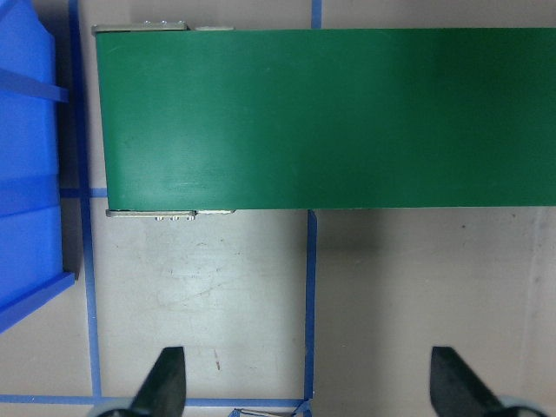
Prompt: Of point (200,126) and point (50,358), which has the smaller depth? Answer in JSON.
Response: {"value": "point (200,126)"}

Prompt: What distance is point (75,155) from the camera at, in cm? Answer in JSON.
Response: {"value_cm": 41.7}

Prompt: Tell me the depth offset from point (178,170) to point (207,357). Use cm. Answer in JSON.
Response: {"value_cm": 10.0}

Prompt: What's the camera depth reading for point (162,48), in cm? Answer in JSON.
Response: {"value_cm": 33.6}

